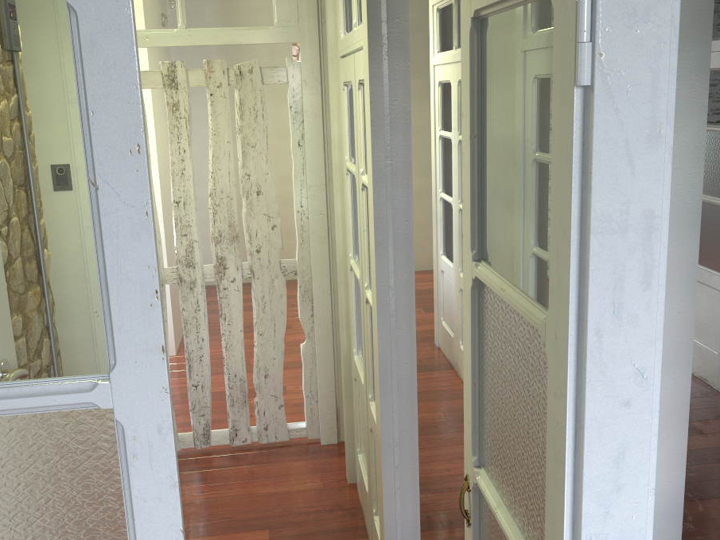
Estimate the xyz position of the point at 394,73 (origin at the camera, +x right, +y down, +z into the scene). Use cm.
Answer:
(10, -55, 196)

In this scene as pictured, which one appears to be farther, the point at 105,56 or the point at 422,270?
the point at 422,270

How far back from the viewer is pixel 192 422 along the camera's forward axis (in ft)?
12.9

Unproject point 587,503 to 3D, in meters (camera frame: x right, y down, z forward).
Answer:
(0.30, 0.31, 0.96)

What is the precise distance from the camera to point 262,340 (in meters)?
3.86

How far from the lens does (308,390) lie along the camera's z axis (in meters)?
3.96

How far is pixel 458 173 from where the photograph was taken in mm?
4469

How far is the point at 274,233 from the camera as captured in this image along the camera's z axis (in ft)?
12.2

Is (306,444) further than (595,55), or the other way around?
(306,444)

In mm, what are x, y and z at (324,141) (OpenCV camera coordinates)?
(-184, -664, 3597)

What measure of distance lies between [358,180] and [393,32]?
818 millimetres

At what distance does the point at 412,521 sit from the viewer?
2.32 m

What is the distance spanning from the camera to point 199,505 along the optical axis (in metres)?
3.47

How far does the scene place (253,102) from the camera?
11.6 feet

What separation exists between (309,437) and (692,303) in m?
2.38

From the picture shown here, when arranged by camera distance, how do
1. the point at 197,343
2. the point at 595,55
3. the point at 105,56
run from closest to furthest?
the point at 105,56
the point at 595,55
the point at 197,343

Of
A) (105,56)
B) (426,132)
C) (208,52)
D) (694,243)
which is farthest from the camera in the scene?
(426,132)

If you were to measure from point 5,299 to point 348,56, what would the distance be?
7.63 feet

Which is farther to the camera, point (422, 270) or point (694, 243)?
point (422, 270)

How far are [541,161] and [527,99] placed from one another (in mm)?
104

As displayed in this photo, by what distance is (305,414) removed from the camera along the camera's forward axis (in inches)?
157

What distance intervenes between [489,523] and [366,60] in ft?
4.11

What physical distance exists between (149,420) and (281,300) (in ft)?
9.70
